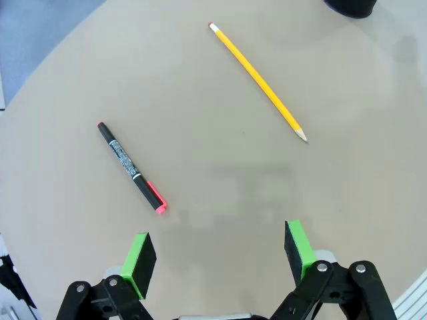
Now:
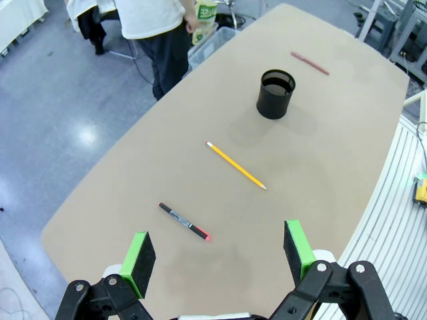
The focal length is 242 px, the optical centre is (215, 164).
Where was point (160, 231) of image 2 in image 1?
[93, 171]
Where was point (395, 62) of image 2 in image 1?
out of view
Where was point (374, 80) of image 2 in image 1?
out of view
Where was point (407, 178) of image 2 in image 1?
out of view
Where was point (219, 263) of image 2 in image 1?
[173, 260]
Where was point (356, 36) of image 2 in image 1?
out of view
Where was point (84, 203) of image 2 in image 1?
[22, 111]
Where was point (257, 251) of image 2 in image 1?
[250, 261]
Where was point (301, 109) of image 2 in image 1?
[395, 19]
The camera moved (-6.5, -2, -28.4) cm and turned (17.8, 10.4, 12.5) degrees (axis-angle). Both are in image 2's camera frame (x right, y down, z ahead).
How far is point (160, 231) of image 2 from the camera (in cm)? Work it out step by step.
Match in image 1: (93, 171)
Lens distortion: too large to triangulate
Depth ≈ 51.0 cm
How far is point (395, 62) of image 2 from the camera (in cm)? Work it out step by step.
Match in image 1: out of view, so can't triangulate
Depth ≈ 191.9 cm
